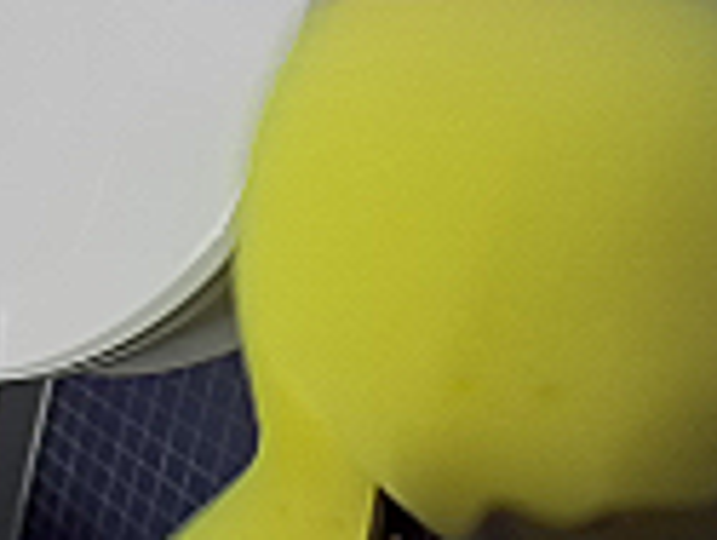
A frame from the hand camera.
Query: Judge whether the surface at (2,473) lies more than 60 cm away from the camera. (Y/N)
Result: Y
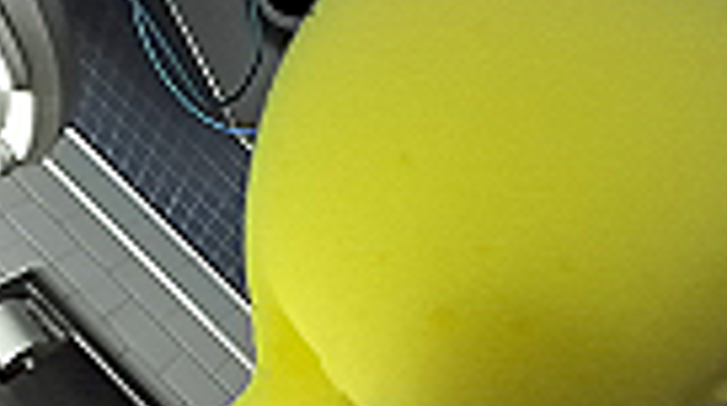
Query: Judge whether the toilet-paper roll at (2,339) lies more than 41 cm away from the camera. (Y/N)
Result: Y
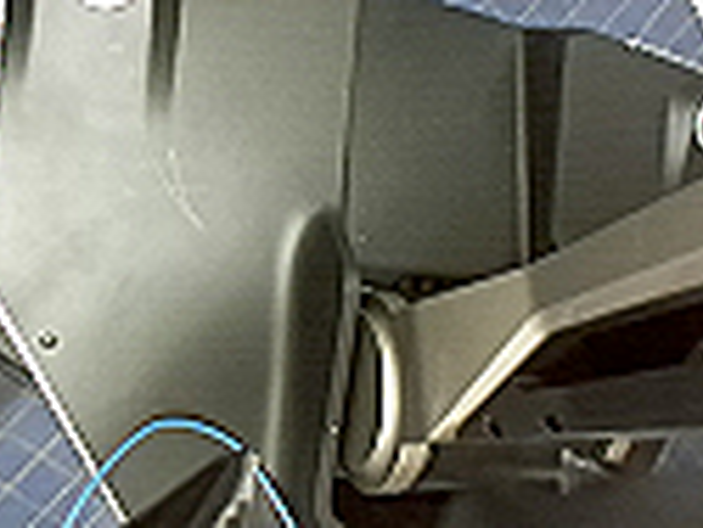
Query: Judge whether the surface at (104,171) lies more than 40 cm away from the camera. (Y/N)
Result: N
